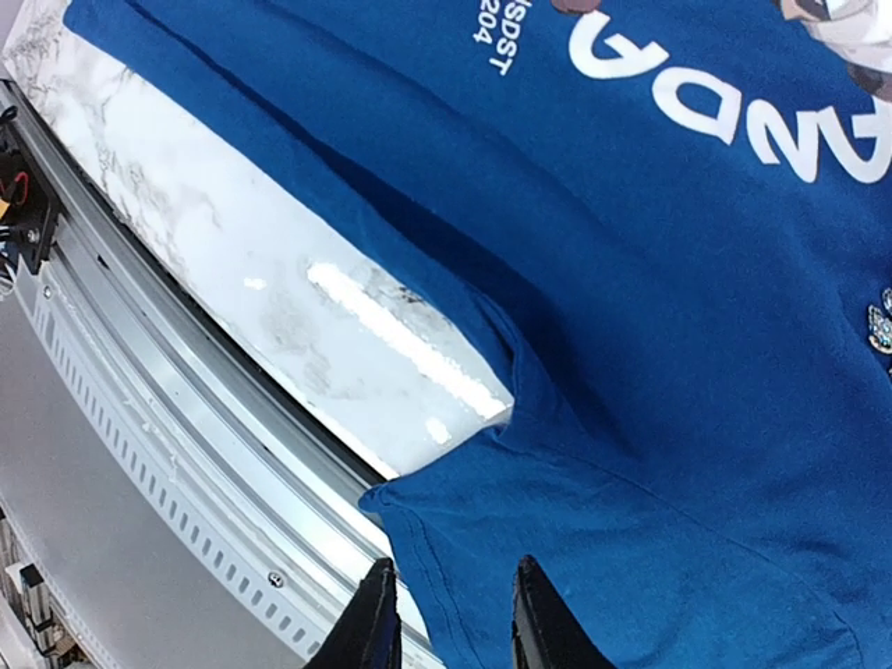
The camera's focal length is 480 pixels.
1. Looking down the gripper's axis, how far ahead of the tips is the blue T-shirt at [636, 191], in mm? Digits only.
74
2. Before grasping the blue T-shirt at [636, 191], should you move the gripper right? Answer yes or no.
yes
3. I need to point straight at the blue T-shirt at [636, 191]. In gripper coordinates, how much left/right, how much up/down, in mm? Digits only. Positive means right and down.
56, -70
